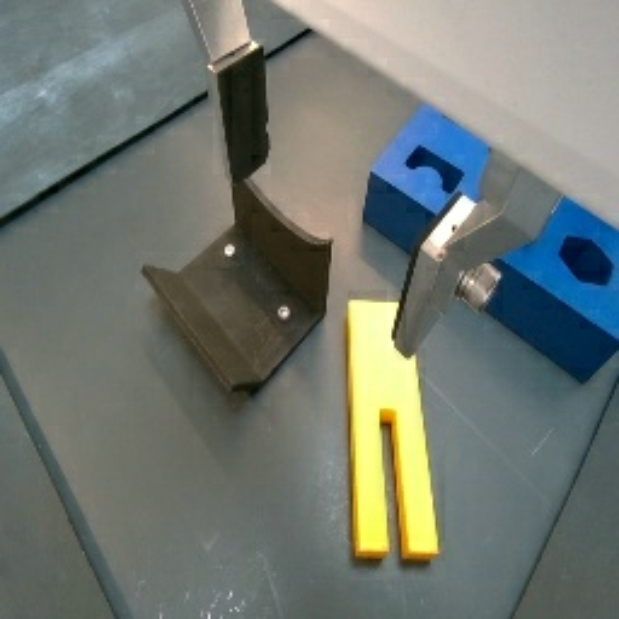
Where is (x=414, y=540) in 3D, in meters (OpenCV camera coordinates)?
(0.072, 0.112, 0.242)

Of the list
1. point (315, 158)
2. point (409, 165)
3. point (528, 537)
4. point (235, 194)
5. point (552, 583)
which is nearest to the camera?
point (552, 583)

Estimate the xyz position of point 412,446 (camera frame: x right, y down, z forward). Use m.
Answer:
(0.079, 0.074, 0.270)

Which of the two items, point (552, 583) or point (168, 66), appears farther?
point (168, 66)

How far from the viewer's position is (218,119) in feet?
0.527

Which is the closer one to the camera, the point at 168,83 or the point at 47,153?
the point at 47,153

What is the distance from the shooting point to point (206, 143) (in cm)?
44.6

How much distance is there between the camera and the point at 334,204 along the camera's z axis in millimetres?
407

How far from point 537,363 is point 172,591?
0.316 metres

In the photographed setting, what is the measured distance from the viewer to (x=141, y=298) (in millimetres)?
347

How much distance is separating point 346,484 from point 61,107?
0.411 metres

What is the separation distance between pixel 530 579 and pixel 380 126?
14.97 inches

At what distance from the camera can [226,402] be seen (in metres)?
0.303

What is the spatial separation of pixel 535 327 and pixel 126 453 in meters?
0.341

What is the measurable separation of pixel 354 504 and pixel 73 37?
1.502 feet

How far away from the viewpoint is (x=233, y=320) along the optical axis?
32.9cm

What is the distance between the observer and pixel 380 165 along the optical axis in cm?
36.0

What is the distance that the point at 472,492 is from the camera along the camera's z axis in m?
0.275

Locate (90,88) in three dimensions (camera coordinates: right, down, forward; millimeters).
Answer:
(-236, -185, 416)

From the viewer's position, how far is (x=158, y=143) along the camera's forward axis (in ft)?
1.457

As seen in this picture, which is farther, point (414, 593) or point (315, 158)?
point (315, 158)

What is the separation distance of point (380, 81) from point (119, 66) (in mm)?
330

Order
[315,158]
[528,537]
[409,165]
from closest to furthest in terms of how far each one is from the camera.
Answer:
1. [528,537]
2. [409,165]
3. [315,158]
